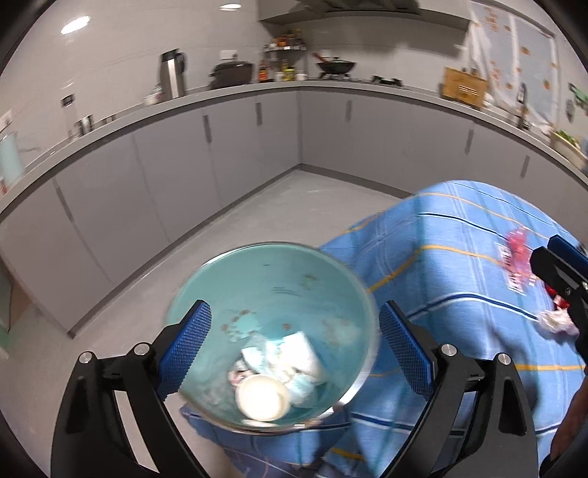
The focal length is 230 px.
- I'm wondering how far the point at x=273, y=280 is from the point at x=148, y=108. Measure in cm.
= 92.6
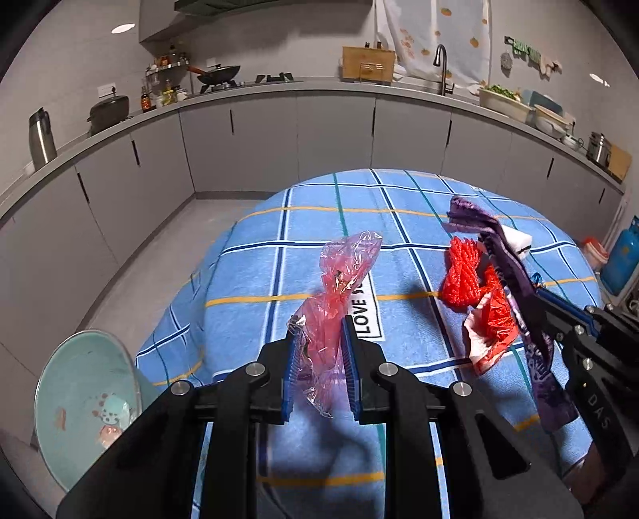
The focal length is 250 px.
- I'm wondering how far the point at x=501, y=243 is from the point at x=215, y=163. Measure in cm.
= 171.9
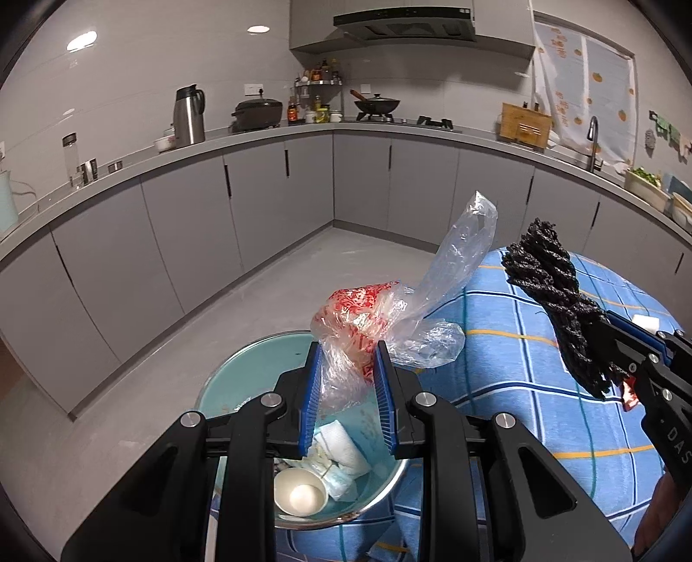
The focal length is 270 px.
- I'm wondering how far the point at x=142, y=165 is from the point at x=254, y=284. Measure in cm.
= 88.2
